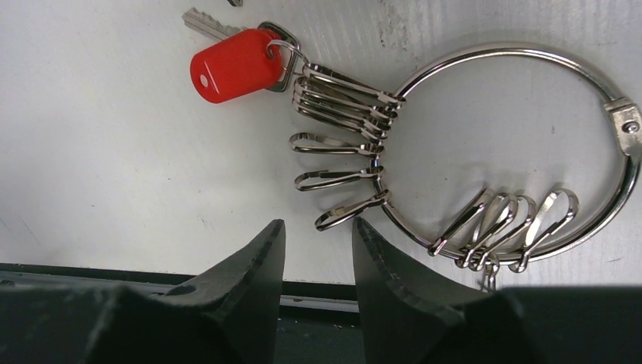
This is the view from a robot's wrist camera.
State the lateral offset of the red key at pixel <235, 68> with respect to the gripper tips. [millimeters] 33 millimeters to the left
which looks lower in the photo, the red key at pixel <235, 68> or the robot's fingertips the robot's fingertips
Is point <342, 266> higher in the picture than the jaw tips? no
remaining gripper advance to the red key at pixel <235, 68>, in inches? 1.4 inches
